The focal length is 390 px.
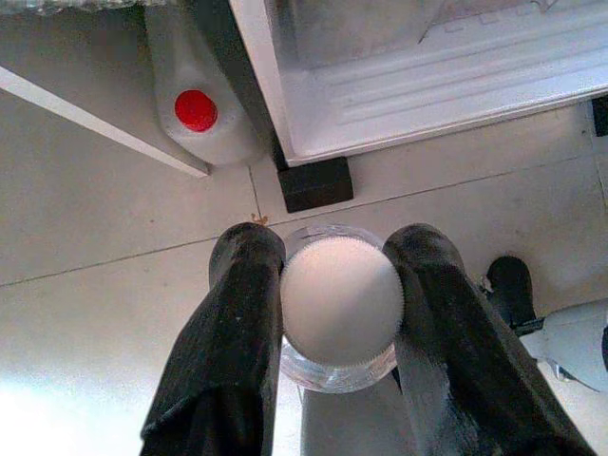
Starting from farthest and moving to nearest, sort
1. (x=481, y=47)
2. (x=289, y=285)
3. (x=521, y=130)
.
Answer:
(x=521, y=130), (x=481, y=47), (x=289, y=285)

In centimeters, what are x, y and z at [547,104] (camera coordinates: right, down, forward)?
(34.9, -17.7, 54.3)

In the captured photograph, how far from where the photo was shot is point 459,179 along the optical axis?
0.621 metres

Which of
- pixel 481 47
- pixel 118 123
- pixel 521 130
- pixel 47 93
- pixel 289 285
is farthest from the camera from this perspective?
pixel 521 130

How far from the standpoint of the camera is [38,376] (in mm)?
669

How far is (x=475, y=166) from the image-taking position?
62.0cm

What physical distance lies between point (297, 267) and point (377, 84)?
1.624 ft

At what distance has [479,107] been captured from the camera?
52.5 cm

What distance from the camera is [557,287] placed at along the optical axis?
62.1cm

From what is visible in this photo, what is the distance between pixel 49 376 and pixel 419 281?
0.805m

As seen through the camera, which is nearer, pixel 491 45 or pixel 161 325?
pixel 491 45

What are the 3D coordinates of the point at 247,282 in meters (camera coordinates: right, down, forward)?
(-0.011, 0.010, 0.070)

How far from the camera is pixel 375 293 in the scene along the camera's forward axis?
82 mm

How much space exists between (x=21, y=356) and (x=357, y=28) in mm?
763

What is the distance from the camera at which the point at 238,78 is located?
22.9 cm

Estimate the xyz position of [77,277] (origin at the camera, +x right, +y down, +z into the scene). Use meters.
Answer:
(-0.397, 0.088, 0.655)

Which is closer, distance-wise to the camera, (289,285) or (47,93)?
(289,285)

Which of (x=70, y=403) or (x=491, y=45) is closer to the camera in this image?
(x=491, y=45)

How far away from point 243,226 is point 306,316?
0.028 m

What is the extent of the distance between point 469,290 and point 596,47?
0.644 m

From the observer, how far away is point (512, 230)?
62.3cm

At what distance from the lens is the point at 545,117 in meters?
0.615

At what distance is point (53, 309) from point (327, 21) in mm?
643
